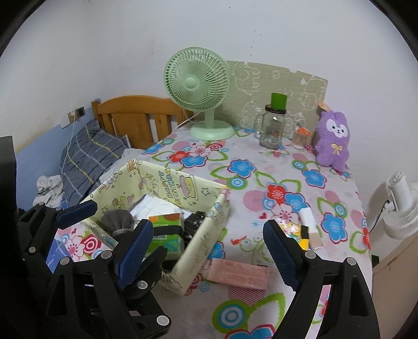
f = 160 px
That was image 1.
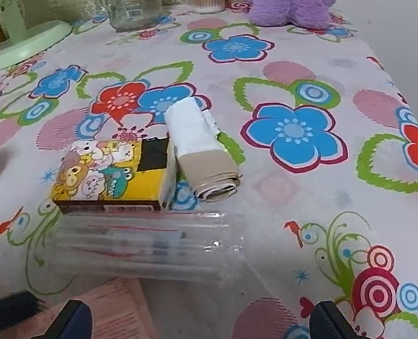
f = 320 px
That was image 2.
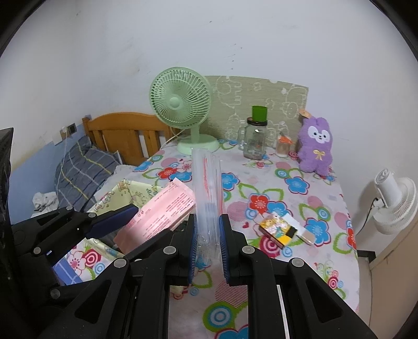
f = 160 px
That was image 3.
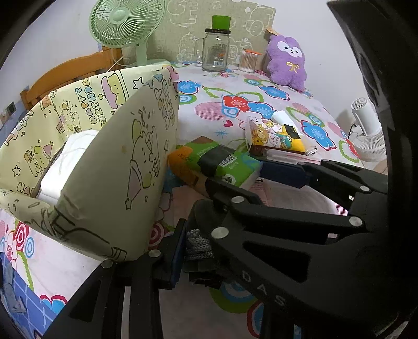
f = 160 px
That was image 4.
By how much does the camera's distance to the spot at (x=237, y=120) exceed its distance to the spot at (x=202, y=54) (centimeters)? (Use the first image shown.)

About 30.5 cm further away.

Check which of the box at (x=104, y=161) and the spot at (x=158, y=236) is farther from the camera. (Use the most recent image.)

I think the spot at (x=158, y=236).

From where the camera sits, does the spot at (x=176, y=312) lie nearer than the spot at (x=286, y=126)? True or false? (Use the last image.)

true

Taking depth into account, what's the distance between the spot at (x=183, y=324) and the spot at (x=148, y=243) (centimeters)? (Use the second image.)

Straight line: 4.4 cm.

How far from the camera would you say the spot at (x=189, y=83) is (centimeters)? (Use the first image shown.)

It's roughly 40.1 cm from the lens.

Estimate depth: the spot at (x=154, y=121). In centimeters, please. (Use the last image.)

I'd say 9.4 cm.

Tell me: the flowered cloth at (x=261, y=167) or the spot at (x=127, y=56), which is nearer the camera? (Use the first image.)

the flowered cloth at (x=261, y=167)

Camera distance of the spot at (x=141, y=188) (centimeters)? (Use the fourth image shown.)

That's 8.7 cm.

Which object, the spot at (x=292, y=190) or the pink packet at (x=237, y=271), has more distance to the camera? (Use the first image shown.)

That would be the spot at (x=292, y=190).

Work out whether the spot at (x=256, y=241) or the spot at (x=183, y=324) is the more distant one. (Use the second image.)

Probably the spot at (x=256, y=241).

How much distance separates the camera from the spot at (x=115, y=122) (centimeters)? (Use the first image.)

Approximately 98.3 cm.

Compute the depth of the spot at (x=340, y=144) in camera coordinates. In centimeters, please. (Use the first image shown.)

It's about 38.4 cm away.

